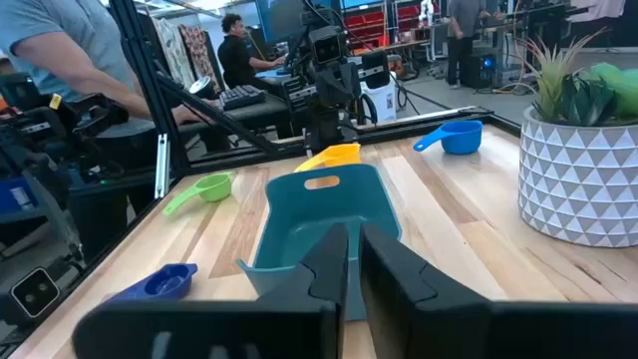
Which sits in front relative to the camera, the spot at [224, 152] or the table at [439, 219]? The table at [439, 219]
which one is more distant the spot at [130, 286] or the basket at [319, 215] The basket at [319, 215]
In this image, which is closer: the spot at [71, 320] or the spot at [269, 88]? The spot at [71, 320]
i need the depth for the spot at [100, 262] Around 47.4 cm
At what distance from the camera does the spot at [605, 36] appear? Around 427.0 cm
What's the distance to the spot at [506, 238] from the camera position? Around 36.6 cm
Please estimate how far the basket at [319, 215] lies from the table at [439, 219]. Around 16.0 cm
